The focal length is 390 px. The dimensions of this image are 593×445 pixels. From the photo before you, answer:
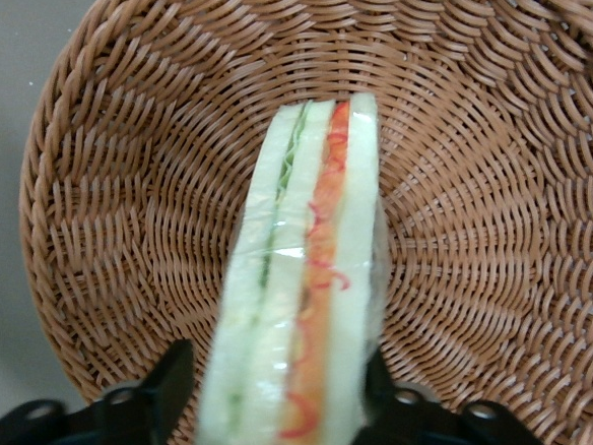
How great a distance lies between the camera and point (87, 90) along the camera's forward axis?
17.3 cm

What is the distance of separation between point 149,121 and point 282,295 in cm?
12.8

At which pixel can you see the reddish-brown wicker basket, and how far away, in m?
[112,203], 0.212 m

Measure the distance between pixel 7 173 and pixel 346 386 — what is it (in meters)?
0.24

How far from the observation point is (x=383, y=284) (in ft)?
0.51

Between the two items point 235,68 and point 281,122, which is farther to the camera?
point 235,68

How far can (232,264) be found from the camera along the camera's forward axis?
141 mm

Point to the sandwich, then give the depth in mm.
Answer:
[305,283], 130 mm

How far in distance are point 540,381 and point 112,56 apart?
25.0 centimetres

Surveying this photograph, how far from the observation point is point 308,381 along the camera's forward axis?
0.389 feet

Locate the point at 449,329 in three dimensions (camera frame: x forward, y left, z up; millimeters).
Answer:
(213, -84, -59)

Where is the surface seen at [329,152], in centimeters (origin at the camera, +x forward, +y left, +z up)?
(15.3, -1.3, 2.7)

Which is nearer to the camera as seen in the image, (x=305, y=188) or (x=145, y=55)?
(x=305, y=188)

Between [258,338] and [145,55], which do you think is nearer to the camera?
[258,338]

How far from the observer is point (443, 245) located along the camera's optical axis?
0.20 meters

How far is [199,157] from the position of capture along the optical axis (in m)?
0.21

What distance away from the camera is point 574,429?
174 mm

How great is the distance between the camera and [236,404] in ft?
0.38

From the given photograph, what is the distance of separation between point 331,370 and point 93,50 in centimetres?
15.4
